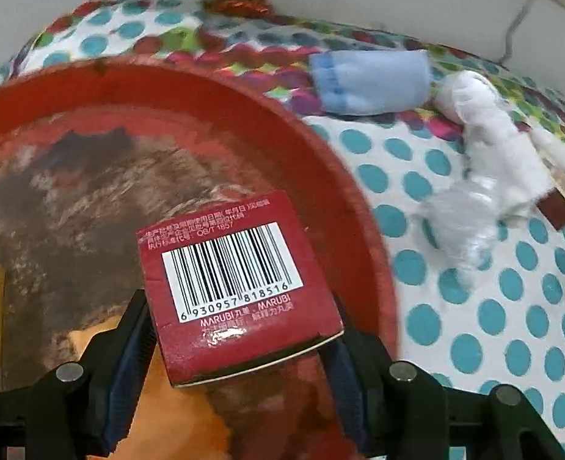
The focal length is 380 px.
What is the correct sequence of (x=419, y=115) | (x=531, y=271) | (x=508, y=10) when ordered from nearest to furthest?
(x=531, y=271), (x=419, y=115), (x=508, y=10)

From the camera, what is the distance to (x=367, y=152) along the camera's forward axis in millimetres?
264

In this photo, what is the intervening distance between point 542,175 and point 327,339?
233 mm

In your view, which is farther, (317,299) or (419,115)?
(419,115)

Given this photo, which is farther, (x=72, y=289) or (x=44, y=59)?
(x=44, y=59)

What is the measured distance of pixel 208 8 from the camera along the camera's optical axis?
333 mm

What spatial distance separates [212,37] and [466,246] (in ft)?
0.885

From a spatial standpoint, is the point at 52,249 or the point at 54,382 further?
the point at 52,249

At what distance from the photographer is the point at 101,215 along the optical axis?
205 mm

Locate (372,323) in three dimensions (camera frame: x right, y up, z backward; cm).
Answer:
(4.1, -4.2, -16.3)

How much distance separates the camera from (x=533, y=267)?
0.773 ft

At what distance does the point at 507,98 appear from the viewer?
1.136 feet

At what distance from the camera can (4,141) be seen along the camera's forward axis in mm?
220

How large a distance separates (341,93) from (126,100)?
162mm

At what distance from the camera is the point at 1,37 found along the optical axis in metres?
0.363

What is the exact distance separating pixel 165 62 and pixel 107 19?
4.63 inches

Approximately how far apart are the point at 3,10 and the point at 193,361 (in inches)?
20.60

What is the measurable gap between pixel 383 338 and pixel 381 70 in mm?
203

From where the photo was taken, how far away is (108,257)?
193 mm

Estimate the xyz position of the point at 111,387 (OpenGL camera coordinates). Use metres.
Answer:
(-0.035, -0.035, -0.070)

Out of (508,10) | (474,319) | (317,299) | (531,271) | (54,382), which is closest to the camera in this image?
(54,382)

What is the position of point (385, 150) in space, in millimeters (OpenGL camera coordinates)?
(77, 57, -268)

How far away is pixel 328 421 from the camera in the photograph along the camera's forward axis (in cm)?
16.5
